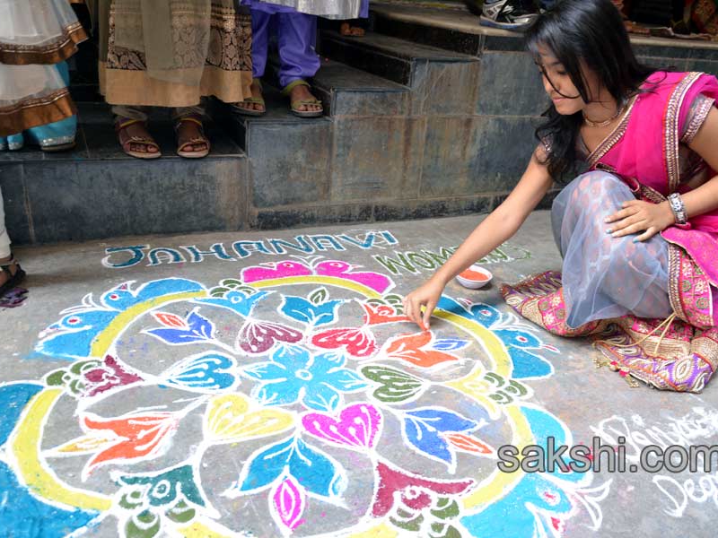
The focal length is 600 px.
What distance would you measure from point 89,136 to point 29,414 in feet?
4.28

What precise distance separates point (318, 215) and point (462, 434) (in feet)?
4.41

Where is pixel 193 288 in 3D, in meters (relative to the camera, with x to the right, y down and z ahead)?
(-0.53, 0.06, 1.91)

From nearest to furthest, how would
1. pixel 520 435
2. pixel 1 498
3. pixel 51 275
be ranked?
pixel 1 498
pixel 520 435
pixel 51 275

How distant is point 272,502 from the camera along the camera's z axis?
1.15 metres

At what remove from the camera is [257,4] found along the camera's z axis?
220cm

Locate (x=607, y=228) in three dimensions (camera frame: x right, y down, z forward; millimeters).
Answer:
(654, -108, 1561)

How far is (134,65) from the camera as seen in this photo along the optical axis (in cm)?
206

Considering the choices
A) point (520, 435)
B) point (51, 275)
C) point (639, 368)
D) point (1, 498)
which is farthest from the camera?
point (51, 275)

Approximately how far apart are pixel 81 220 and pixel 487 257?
1508 mm

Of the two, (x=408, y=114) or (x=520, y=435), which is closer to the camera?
(x=520, y=435)

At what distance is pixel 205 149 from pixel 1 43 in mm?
781

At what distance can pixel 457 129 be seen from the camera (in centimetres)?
259

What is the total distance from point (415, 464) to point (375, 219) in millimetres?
1483

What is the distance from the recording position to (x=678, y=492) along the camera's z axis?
123cm

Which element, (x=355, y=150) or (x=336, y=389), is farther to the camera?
(x=355, y=150)

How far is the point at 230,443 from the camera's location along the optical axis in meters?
1.28

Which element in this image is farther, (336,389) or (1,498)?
(336,389)

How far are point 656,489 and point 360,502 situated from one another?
62 cm

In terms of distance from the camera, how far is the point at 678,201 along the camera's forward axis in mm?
1553

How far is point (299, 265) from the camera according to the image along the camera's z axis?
213cm

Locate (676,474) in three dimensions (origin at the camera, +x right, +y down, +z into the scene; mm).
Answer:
(690, 448, 1284)

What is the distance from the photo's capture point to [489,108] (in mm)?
2596
